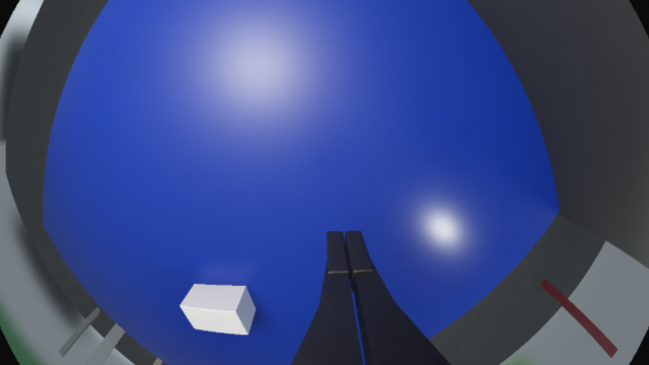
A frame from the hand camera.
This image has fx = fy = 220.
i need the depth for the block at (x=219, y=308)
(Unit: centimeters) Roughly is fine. 22 cm
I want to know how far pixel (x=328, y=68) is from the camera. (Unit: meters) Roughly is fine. 0.20 m
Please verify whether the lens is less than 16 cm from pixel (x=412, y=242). No
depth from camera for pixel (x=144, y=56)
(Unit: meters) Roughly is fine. 0.18 m
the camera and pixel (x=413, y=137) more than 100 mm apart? Yes
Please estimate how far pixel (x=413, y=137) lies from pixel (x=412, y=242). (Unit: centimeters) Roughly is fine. 13 cm
